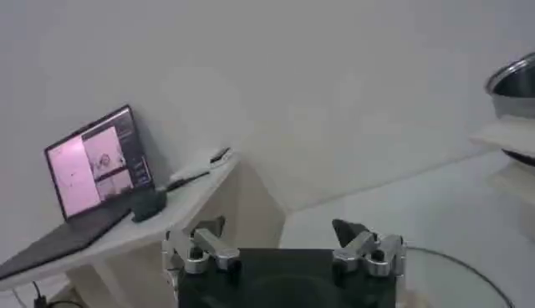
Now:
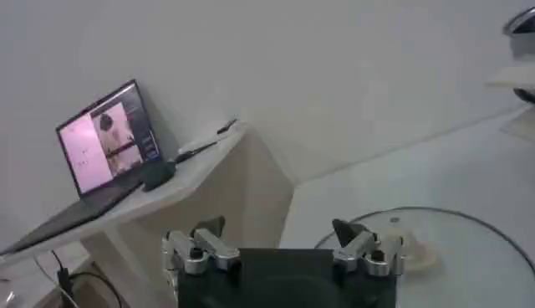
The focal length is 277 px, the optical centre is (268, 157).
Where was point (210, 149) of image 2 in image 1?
[202, 178]
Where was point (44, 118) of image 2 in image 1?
[33, 138]
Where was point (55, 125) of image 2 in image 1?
[45, 147]
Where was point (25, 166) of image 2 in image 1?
[8, 186]
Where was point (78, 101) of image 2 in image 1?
[69, 123]
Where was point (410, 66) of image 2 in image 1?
[399, 104]
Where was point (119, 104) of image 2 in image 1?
[112, 128]
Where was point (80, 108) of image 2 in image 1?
[71, 130]
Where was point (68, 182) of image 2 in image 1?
[54, 205]
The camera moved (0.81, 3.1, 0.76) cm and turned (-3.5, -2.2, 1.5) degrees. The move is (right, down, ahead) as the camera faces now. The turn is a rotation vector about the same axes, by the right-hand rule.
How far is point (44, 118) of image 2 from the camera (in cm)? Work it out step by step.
Same point in image 1: (33, 138)
Lens distortion: small
With the camera's turn undone = (33, 138) rotated by (3.5, 2.2, -1.5) degrees = (49, 128)
Shift in y = 128 - 118 = 10 px
Pixels from centre = 128 - 157 = -29 px
Depth = (focal length * move down - pixels from centre * move ahead) / shift = (277 * 3.1 - (-29) * 0.76) / 10 = (858.7 - (-22.04)) / 10 = 880.74 / 10 = 88.1 cm
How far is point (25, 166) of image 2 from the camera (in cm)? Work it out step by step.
Same point in image 1: (8, 186)
Lens distortion: small
With the camera's turn undone = (8, 186) rotated by (3.5, 2.2, -1.5) degrees = (29, 175)
Shift in y = 175 - 166 = 9 px, too small to triangulate
Depth: about 96.9 cm
